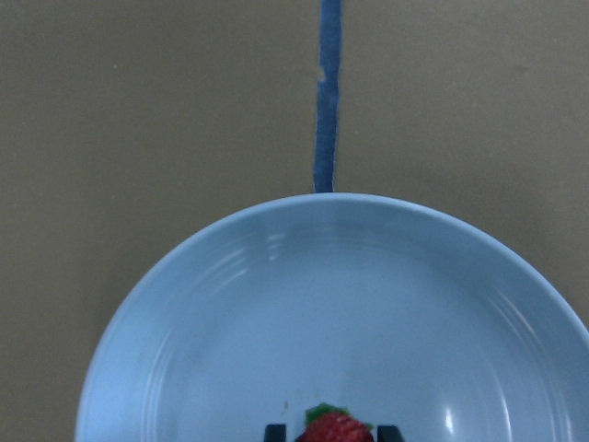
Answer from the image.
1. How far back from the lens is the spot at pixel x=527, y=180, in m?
0.173 m.
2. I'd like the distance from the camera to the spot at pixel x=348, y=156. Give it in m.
0.182 m.
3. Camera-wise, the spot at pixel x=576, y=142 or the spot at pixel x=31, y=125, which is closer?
The spot at pixel x=576, y=142.
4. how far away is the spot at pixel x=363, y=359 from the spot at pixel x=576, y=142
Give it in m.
0.124 m.
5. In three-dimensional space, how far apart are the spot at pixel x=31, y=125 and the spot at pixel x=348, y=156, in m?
0.148 m.
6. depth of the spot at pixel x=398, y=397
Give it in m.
0.174 m.
